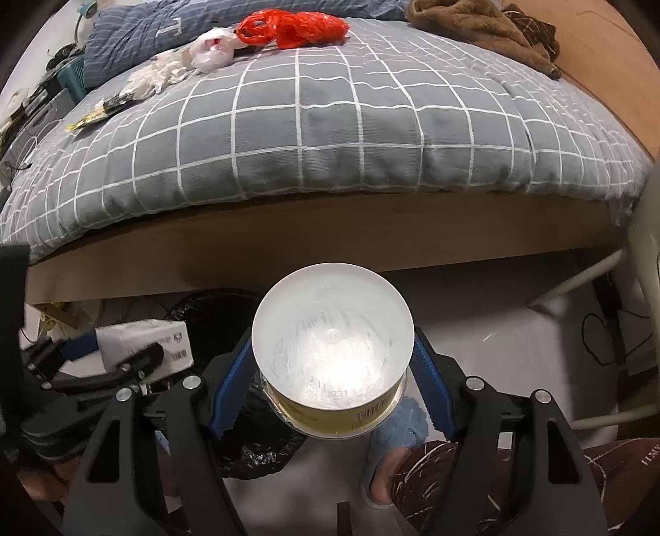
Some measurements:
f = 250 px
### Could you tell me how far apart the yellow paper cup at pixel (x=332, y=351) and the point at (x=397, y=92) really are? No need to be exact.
The vector from the yellow paper cup at pixel (x=332, y=351) to the point at (x=397, y=92) has a length of 21cm.

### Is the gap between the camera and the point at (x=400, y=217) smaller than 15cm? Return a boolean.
False

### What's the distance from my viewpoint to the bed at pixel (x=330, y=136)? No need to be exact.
The bed at pixel (x=330, y=136) has a depth from the camera of 17cm.

